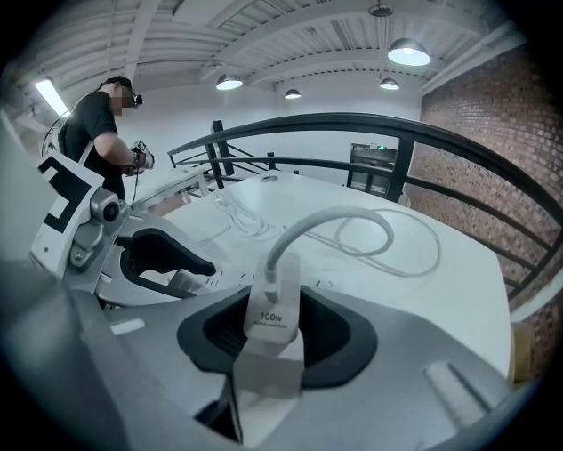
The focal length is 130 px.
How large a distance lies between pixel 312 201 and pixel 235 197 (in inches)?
8.50

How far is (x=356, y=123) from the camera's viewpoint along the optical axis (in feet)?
1.412

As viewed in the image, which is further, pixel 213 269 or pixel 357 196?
pixel 357 196

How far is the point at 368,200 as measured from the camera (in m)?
0.296

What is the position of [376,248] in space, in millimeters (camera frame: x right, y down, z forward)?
(148, 37, 182)

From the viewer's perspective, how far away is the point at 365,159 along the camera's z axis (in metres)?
4.389

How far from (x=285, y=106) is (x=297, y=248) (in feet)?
22.239

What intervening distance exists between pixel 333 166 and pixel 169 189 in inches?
40.16

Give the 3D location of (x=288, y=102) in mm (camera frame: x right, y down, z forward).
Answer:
(314, -5189, 4439)

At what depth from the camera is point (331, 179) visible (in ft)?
17.464

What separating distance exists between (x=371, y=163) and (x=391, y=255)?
19.154 feet

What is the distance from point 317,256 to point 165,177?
1.324 meters

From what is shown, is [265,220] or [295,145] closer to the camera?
[265,220]

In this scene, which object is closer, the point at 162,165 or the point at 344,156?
the point at 162,165

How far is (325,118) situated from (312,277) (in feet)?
2.131

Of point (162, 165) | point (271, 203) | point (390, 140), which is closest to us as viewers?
point (271, 203)

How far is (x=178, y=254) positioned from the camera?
113 millimetres

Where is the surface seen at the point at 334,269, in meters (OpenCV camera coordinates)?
(0.069, 0.058, 0.164)

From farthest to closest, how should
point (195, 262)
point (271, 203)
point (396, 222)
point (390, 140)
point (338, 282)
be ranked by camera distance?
1. point (390, 140)
2. point (271, 203)
3. point (396, 222)
4. point (338, 282)
5. point (195, 262)

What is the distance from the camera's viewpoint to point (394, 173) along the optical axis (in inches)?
17.24

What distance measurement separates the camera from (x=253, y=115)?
406.1 cm

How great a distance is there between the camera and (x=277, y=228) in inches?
9.50

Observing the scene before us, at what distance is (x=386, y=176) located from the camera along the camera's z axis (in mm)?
496
